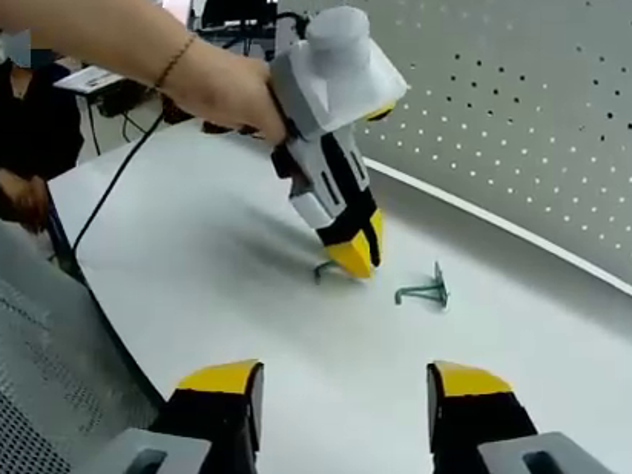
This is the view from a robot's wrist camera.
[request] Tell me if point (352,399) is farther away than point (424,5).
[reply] No.
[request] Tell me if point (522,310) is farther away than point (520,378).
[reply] Yes.
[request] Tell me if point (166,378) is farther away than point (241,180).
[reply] No.
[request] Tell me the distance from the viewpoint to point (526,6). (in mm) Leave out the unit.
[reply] 207
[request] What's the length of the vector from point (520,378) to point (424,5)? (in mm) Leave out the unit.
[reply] 383
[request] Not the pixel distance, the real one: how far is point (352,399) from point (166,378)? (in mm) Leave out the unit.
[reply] 132
